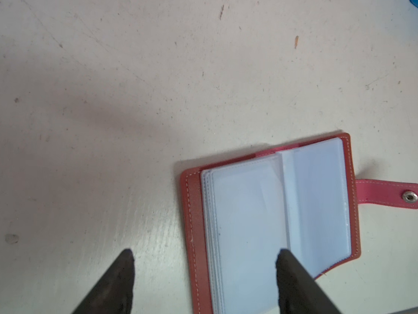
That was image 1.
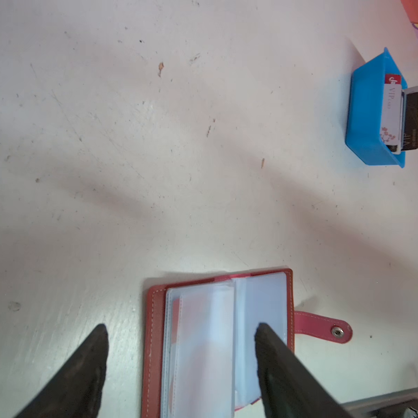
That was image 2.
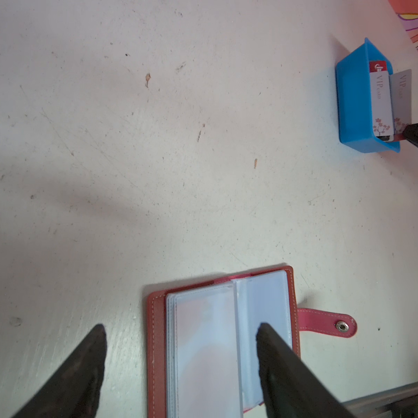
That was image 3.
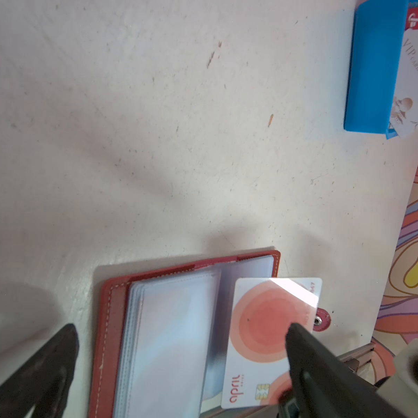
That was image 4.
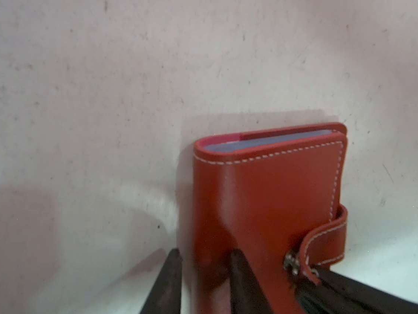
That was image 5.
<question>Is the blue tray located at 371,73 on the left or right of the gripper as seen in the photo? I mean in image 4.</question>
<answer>right</answer>
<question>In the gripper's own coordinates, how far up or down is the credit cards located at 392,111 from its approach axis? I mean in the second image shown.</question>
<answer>up by 2 inches</answer>
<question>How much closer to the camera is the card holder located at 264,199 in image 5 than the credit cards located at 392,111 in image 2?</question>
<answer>8 inches</answer>
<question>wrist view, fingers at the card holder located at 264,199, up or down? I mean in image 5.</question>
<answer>up</answer>
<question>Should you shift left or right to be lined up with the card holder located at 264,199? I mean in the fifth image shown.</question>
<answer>right</answer>
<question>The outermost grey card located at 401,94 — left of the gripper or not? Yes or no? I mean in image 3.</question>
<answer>no</answer>
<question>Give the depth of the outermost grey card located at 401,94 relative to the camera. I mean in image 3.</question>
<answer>12 inches</answer>
